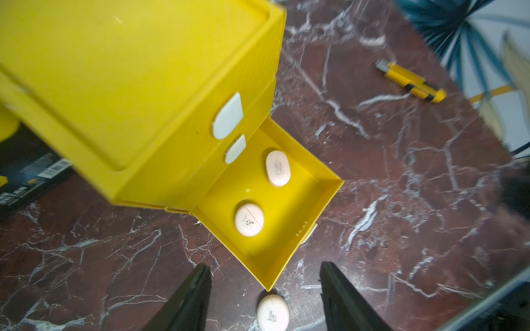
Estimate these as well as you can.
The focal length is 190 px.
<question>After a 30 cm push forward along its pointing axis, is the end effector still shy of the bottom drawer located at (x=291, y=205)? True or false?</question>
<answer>false</answer>
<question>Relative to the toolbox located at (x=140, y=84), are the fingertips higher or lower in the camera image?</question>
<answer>In the camera image, the fingertips appear lower than the toolbox located at (x=140, y=84).</answer>
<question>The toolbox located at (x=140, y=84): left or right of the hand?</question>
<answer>Going by the photo, left.</answer>
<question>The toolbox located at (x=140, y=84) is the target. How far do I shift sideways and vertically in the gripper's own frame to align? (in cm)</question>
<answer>Aligning the claw with the toolbox located at (x=140, y=84) in the tool frame takes 8.9 cm to the left and 7.6 cm up.</answer>
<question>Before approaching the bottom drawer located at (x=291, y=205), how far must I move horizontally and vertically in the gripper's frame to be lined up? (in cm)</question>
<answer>Move the gripper 4.9 cm to the right and 12.4 cm down.</answer>
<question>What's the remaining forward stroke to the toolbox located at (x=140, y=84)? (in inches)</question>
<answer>About 3.2 in.</answer>
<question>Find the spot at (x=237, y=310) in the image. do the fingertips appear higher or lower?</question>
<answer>The fingertips are higher in the image.</answer>
